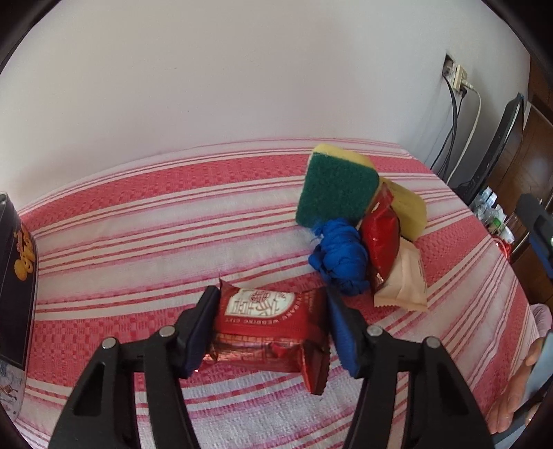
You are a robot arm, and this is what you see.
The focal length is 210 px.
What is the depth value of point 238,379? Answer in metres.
0.10 m.
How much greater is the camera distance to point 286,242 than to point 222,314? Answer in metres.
0.07 m.
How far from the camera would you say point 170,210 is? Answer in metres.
0.18 m.
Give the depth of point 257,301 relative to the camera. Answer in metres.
0.10 m.
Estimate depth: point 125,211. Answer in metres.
0.17 m.
